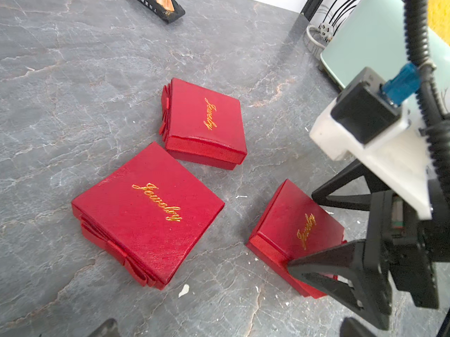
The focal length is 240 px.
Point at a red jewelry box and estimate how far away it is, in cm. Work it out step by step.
Location: (202, 133)
Edge pixels: (162, 115), (243, 132)
Span in the image = √((243 - 162)² + (132 - 115)²) = 83 px
Physical span ≈ 9.0 cm
Depth = focal length × physical span / span in the image = 240 × 9.0 / 83 = 26.0 cm
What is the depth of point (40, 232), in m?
0.176
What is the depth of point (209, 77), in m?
0.358
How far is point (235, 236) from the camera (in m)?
0.245
